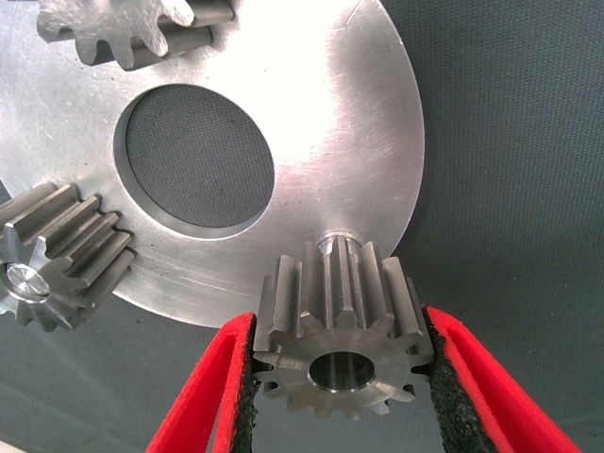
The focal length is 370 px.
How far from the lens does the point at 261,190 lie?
0.382 ft

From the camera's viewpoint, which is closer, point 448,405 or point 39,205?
point 448,405

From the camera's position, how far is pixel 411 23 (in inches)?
3.40

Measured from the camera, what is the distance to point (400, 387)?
0.283 ft

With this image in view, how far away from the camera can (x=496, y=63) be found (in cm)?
9.0

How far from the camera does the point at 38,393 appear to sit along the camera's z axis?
192 millimetres

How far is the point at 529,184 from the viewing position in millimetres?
106

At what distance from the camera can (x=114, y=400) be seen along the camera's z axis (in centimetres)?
18.7

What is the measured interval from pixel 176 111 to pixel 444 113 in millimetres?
75

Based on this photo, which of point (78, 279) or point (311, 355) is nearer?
point (311, 355)

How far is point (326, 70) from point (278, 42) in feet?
0.044

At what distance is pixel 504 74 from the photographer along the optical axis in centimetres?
9.1

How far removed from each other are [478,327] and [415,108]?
0.089 m

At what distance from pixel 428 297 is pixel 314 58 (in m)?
0.090

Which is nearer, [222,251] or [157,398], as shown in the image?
[222,251]

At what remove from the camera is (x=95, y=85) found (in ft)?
0.323

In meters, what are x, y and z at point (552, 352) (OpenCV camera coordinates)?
(0.096, 0.046, 0.140)

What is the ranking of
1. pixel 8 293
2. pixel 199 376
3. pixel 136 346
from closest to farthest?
pixel 199 376 < pixel 8 293 < pixel 136 346

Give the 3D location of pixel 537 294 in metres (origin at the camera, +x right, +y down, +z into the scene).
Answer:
(0.082, 0.022, 0.126)

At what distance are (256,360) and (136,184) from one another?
7.2 cm

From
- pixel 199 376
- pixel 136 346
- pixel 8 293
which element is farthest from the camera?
pixel 136 346

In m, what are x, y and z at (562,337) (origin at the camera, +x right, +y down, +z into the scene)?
(0.097, 0.039, 0.135)

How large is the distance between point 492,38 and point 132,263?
0.429ft
